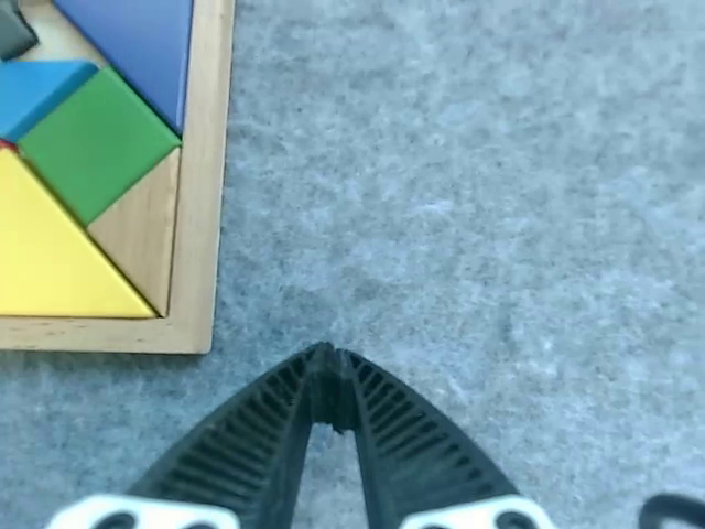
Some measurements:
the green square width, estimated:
35 millimetres
